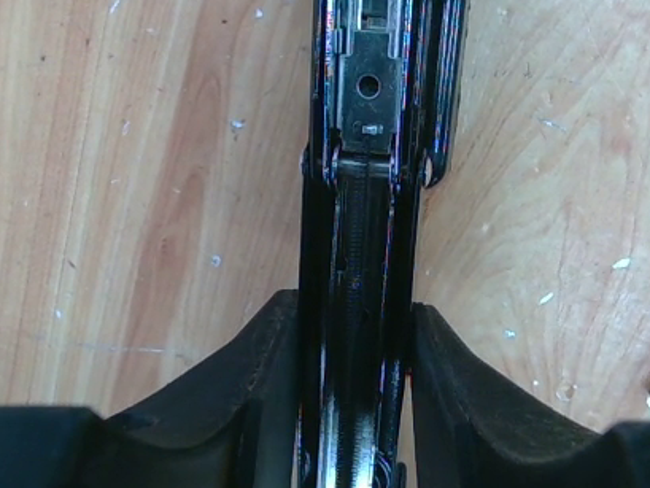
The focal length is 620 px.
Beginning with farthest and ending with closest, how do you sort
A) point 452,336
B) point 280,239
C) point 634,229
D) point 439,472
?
point 280,239 > point 634,229 > point 452,336 > point 439,472

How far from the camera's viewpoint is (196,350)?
19.1cm

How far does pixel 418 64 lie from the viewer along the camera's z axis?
4.47 inches

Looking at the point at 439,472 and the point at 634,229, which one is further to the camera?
the point at 634,229

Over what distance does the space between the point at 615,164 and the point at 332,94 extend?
80 mm

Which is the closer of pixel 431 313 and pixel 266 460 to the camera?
pixel 266 460

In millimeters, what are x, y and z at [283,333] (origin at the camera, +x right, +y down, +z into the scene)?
(-8, 17, 117)

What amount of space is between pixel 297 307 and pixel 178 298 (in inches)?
2.55

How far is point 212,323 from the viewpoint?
187 mm

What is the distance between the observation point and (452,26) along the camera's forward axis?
4.49 inches

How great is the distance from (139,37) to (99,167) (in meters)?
0.039

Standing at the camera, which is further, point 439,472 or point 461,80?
point 461,80

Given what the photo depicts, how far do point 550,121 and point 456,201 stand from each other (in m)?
0.031

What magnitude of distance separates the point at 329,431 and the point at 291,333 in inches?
1.06

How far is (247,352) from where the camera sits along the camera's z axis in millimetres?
107

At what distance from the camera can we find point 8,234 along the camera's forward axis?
0.638 feet

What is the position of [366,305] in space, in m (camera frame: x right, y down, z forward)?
(0.008, 0.013, 0.126)

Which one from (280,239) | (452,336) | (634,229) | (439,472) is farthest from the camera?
(280,239)

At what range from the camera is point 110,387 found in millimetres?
200

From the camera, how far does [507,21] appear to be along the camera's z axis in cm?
14.9

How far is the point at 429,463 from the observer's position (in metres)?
0.088

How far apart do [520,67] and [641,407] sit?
0.321 ft

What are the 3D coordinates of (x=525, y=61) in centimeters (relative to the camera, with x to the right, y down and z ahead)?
(5.0, -4.5, 15.0)
